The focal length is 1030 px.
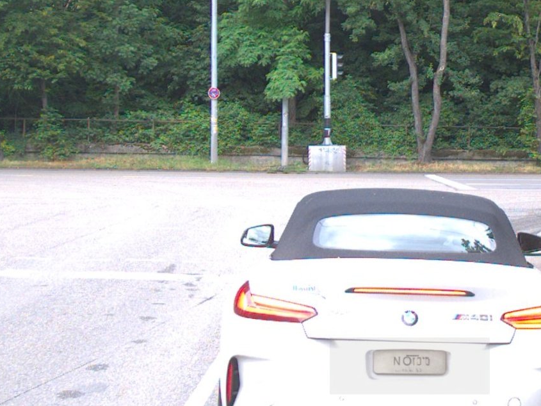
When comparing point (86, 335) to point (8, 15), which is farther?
point (8, 15)

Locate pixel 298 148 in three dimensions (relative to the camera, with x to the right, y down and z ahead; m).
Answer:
(1.10, -2.07, 40.89)

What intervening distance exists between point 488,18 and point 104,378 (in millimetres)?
33600

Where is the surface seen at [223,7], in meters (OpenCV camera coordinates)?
(-2.01, -8.07, 44.95)

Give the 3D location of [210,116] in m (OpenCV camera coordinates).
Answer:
(-2.40, -3.35, 42.50)

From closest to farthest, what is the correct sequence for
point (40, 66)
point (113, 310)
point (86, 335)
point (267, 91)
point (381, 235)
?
1. point (381, 235)
2. point (86, 335)
3. point (113, 310)
4. point (40, 66)
5. point (267, 91)

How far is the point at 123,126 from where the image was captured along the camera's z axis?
41895 mm

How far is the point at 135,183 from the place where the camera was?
1266 inches

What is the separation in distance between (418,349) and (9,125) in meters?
39.9

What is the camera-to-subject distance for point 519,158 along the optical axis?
4009 centimetres

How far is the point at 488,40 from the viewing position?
140ft

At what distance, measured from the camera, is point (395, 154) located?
132ft

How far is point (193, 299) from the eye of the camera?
10.8 m

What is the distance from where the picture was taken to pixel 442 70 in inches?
1531

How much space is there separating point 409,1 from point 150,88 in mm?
12052

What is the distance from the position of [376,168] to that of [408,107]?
3.20 meters

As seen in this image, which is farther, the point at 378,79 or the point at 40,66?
the point at 378,79

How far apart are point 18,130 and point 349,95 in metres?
13.3

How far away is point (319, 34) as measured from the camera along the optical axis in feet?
145

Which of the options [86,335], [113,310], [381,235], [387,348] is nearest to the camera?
[387,348]

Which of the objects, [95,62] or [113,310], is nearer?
[113,310]

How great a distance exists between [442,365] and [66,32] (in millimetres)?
38211

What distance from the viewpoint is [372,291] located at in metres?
4.62
